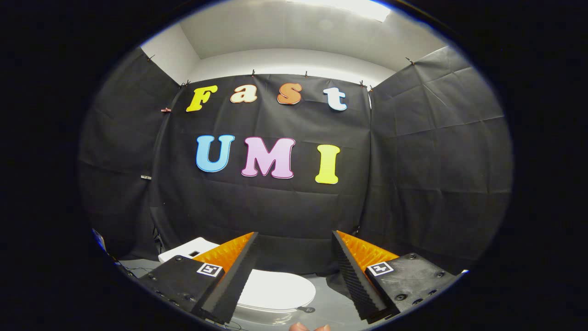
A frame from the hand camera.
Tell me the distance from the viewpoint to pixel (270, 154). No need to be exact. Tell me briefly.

1031mm.

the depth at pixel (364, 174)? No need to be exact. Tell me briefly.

About 1046mm from the camera.

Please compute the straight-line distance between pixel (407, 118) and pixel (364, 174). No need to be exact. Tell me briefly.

Around 589mm.

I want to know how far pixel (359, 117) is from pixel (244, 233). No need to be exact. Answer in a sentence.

They're about 1403mm apart.

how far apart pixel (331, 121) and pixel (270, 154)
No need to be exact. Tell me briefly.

About 550mm.

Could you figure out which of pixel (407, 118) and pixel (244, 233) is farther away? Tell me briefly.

Probably pixel (244, 233).

